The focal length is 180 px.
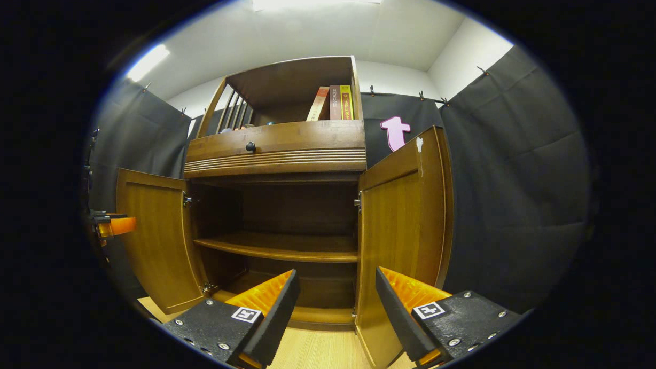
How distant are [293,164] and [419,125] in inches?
38.52

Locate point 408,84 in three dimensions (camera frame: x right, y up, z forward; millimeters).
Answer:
(937, 1351, 1539)

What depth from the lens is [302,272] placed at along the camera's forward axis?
79.0cm

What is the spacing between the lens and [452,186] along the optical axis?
11.3 centimetres

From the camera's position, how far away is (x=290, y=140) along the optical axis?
16.36 inches

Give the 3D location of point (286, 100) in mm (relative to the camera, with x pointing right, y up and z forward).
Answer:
(-244, 561, 880)

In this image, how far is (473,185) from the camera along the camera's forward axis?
0.72m

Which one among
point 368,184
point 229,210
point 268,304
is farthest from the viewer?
point 229,210

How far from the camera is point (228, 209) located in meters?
0.70

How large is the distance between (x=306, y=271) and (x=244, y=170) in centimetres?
68.5

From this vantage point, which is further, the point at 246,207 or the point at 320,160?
the point at 246,207

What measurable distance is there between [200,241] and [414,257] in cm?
63.6

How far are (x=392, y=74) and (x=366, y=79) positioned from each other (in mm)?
416

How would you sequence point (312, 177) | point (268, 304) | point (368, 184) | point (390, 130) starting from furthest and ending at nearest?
point (390, 130), point (312, 177), point (368, 184), point (268, 304)

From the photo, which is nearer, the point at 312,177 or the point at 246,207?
the point at 312,177

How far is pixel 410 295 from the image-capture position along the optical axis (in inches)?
3.14

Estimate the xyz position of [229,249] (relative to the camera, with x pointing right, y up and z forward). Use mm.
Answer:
(-302, -221, 430)

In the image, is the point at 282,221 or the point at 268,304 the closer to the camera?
the point at 268,304

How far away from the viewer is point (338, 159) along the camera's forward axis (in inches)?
15.60

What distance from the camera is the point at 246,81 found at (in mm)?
665

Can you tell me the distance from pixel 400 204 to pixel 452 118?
48.40 inches

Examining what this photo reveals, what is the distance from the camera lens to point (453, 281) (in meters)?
0.67

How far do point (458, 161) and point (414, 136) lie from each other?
34.5cm
